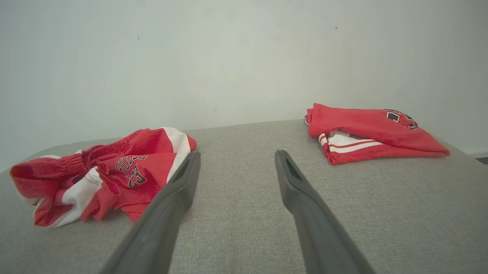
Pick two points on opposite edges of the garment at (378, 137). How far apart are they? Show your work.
Actual size ≈ 20.8 cm
Edge pixels: (308, 132), (439, 143)
Apparent size = sqrt((439 - 308)^2 + (143 - 132)^2) = 131 px
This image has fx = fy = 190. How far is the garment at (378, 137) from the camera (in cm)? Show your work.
Distance from the camera = focal length * actual size / apparent size = 190 * 20.8 / 131 = 30.2 cm
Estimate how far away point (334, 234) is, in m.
0.061
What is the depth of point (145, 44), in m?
0.547
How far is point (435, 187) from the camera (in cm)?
23.2
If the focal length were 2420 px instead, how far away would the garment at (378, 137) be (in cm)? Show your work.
Distance from the camera = focal length * actual size / apparent size = 2420 * 20.8 / 131 = 384.2 cm
